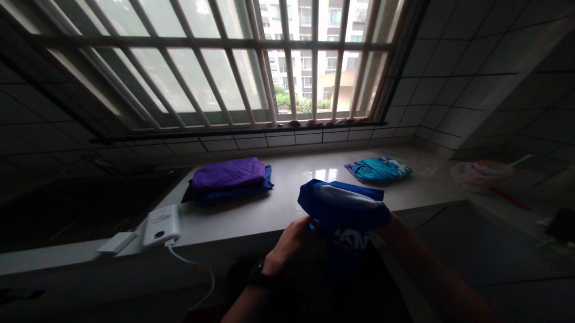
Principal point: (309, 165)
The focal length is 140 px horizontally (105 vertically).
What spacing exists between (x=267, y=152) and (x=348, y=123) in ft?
1.579

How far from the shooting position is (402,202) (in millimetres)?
487

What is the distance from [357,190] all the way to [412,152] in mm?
758

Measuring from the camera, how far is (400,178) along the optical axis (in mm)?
560

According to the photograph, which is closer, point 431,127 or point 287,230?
point 287,230

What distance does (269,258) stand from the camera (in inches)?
10.88

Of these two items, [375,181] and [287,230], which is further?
[375,181]

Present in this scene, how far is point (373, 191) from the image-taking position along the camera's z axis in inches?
8.43

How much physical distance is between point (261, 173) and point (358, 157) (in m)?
0.499

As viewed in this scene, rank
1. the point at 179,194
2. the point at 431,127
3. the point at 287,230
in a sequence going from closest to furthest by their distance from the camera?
1. the point at 287,230
2. the point at 179,194
3. the point at 431,127

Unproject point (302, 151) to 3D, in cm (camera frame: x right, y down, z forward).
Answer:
(-4.1, -11.1, 82.7)

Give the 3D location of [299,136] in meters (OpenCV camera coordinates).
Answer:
(-0.048, -0.207, 0.755)

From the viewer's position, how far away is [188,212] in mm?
442

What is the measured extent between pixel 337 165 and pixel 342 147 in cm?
20.2

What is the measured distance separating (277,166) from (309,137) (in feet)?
0.900

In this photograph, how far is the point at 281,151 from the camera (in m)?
0.801

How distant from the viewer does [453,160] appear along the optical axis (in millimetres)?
703

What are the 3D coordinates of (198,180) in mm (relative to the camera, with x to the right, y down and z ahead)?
(-346, 60, 443)

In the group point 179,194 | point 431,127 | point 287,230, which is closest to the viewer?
point 287,230

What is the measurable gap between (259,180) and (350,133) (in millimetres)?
601

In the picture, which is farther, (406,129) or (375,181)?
(406,129)

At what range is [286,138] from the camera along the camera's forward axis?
0.748 m

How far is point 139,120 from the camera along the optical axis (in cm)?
59.0
